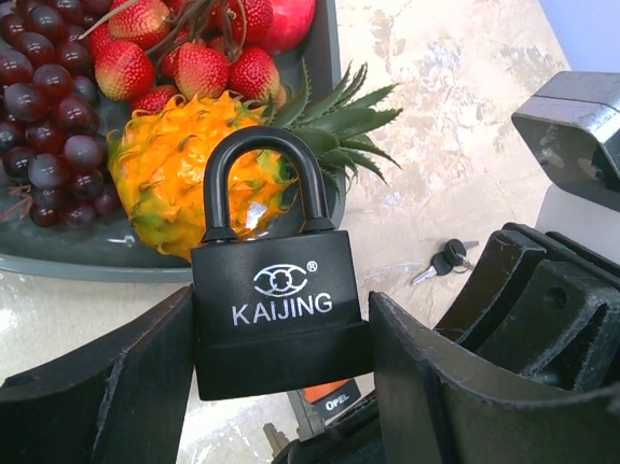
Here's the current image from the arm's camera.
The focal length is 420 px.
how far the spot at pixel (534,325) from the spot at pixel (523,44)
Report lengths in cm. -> 52.3 cm
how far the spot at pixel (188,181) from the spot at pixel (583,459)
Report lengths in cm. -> 21.2 cm
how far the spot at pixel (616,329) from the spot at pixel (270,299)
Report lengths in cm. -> 10.4 cm
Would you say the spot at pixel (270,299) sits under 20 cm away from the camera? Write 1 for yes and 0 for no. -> 1
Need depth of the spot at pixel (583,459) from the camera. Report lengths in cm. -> 4.1 cm
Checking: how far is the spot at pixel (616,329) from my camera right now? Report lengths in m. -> 0.125 m
